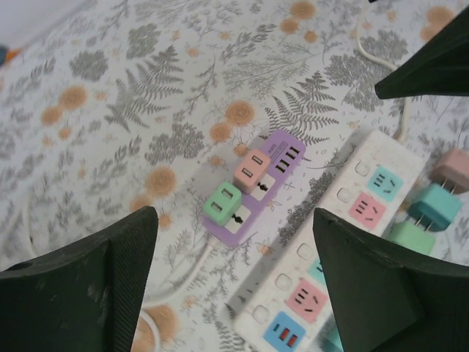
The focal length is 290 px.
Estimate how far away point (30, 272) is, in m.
0.062
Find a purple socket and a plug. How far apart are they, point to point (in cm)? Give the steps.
Purple socket: pixel (286, 150), depth ≈ 36.2 cm
Plug: pixel (220, 207), depth ≈ 29.7 cm
Difference across the image ≈ 10.2 cm
Depth difference = 36.2 - 29.7 = 6.5 cm
Straight-line distance = sqrt(difference across the image^2 + depth difference^2) = sqrt(10.2^2 + 6.5^2) = 12.1 cm
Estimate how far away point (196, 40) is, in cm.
45.4
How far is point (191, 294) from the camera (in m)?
0.344
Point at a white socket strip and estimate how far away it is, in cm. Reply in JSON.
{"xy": [382, 171], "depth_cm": 35.1}
